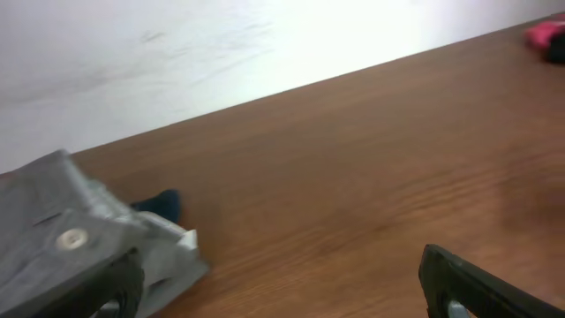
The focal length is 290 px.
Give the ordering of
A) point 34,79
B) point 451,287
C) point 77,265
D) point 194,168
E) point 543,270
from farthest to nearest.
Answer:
point 34,79, point 194,168, point 543,270, point 77,265, point 451,287

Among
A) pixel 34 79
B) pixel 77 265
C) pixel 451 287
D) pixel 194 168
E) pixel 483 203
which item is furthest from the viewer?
pixel 34 79

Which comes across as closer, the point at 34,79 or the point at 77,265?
the point at 77,265

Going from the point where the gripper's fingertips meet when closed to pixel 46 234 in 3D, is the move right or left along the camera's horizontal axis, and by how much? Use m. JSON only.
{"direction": "left", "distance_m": 0.171}

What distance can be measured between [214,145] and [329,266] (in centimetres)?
30.3

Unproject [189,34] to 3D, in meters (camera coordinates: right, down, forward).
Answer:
(-0.173, -0.231, 0.525)

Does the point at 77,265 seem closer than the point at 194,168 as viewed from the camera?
Yes

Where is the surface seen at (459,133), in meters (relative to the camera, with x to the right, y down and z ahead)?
(0.251, -0.037, 0.405)

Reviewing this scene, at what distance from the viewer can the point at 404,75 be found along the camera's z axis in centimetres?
59.5

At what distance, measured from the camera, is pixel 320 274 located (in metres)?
0.268

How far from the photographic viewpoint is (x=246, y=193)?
1.240 ft

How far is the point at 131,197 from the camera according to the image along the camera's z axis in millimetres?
415

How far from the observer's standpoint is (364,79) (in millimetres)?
614

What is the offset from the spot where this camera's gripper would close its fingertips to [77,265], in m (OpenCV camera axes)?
(-0.144, 0.041, 0.105)

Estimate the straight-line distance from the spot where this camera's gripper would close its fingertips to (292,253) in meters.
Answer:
0.207

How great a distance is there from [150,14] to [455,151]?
0.530 m

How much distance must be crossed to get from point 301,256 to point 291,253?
0.034ft

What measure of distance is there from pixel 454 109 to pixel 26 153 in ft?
2.556

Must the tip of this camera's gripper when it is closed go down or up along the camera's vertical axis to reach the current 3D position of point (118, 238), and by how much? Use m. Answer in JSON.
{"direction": "down", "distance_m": 0.027}

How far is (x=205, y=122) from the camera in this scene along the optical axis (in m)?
0.575

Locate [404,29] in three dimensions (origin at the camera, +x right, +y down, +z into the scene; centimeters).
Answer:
(27.5, -29.5, 64.5)

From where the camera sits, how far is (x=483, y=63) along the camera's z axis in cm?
58.2

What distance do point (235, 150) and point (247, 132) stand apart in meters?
0.056

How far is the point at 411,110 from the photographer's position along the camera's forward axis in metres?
0.476

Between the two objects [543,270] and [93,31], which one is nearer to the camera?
[543,270]

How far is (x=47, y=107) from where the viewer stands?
0.517 meters

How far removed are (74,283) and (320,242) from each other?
0.252 meters
